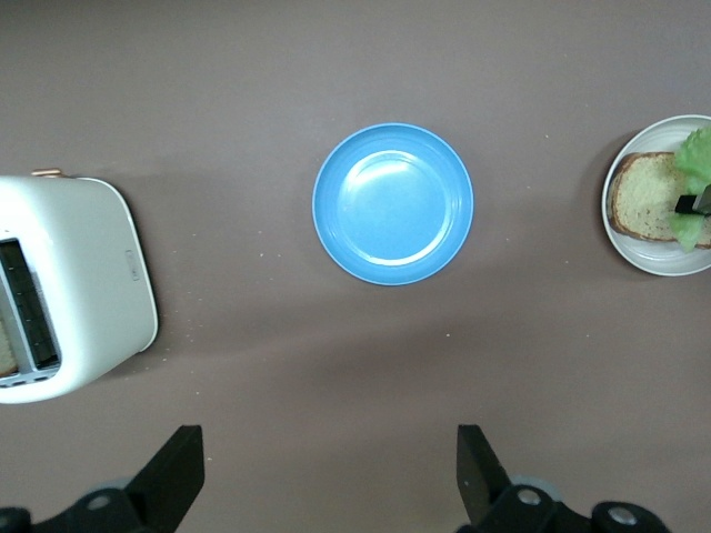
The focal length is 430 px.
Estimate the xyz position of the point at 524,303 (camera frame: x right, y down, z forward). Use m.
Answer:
(0.224, 0.044, 0.580)

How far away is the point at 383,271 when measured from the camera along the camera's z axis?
0.557 m

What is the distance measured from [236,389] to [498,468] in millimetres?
531

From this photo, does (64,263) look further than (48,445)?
No

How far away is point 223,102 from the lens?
0.534 metres

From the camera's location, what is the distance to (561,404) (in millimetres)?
602

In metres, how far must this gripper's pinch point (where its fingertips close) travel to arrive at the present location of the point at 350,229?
0.404

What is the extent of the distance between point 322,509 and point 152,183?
1.679 feet

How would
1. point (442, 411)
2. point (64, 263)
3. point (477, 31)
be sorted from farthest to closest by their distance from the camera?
point (442, 411) > point (477, 31) > point (64, 263)

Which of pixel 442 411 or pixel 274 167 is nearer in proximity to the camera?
pixel 274 167

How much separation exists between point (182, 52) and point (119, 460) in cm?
56.0

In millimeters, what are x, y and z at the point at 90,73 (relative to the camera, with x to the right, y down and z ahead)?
(-332, -244, 527)

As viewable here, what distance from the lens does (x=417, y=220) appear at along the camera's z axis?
55.1 cm

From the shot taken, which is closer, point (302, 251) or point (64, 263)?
point (64, 263)

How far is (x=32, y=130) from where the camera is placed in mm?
536

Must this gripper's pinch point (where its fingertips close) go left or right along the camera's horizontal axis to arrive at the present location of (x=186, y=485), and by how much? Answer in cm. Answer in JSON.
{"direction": "left", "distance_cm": 4.4}

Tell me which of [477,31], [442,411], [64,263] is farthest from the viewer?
[442,411]

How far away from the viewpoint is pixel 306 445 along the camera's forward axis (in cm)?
60.8

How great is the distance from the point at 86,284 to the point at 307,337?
26.7 centimetres

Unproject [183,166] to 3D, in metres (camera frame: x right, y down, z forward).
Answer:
(-0.223, -0.134, 0.546)

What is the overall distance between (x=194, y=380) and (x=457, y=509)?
0.421 meters

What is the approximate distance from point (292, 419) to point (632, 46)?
2.152ft

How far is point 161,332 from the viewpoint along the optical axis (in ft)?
1.906

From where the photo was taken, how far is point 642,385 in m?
0.599

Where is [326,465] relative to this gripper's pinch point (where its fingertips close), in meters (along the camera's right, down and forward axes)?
(-0.037, 0.216, 0.449)

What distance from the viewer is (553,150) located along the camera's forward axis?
549mm

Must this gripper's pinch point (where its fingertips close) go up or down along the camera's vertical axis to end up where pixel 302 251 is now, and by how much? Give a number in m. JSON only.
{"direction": "up", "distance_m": 0.088}
